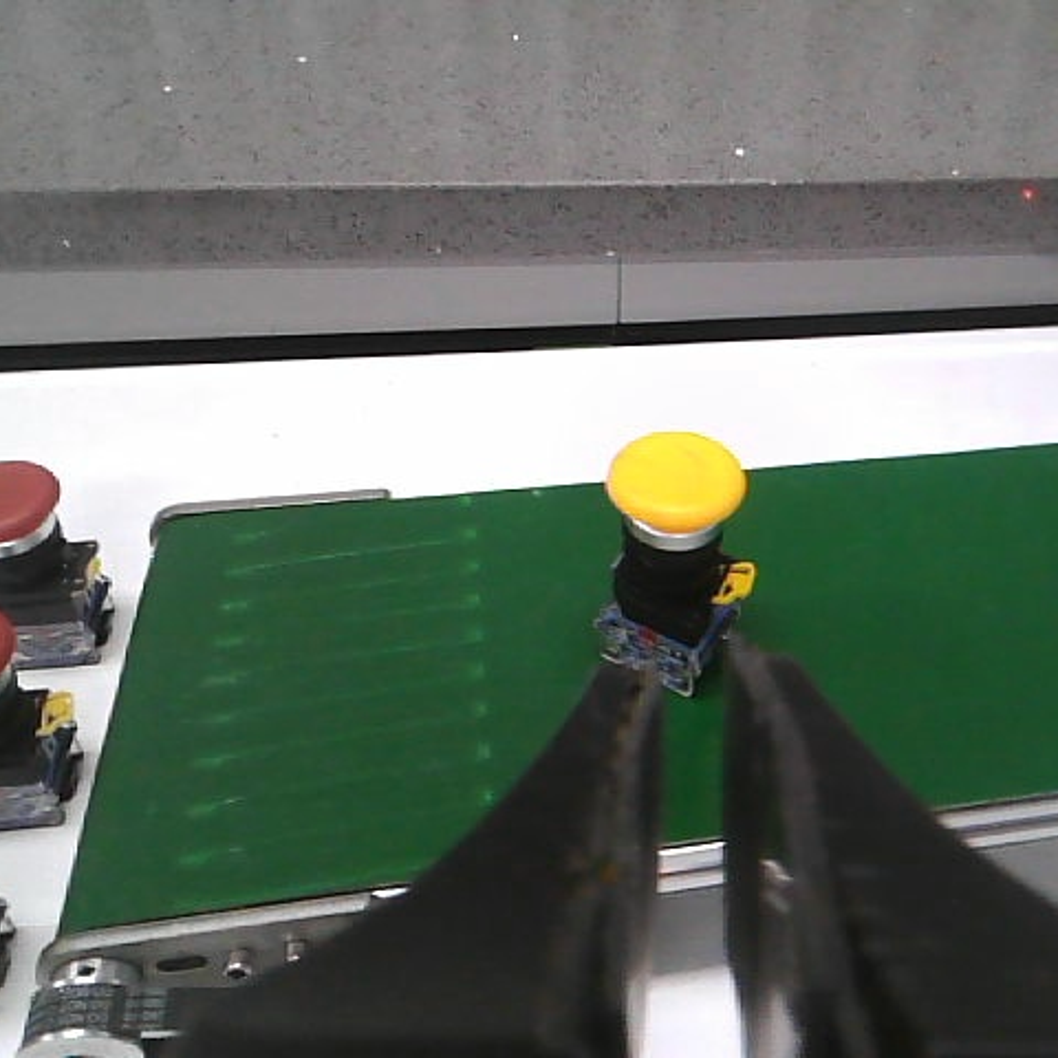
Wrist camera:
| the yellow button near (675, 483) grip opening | 37 mm |
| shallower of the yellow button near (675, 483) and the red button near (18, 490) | the yellow button |
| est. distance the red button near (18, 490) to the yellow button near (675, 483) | 240 mm |
